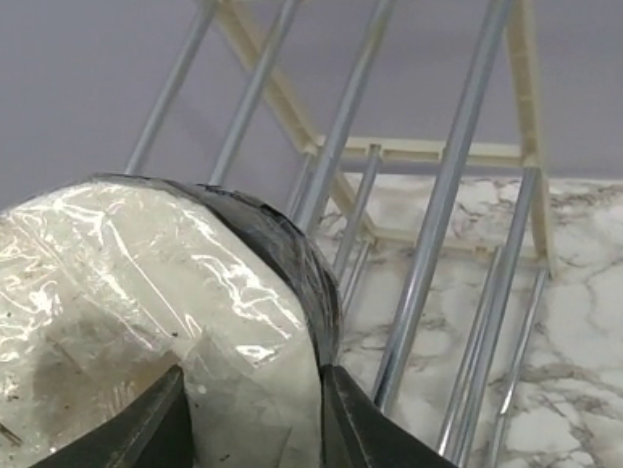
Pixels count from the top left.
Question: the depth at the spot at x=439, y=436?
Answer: About 54.9 centimetres

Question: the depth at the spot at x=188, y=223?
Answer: About 13.1 centimetres

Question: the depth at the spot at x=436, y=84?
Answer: About 58.4 centimetres

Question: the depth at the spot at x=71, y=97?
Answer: About 45.0 centimetres

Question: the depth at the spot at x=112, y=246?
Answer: About 13.0 centimetres

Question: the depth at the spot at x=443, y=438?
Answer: About 55.0 centimetres

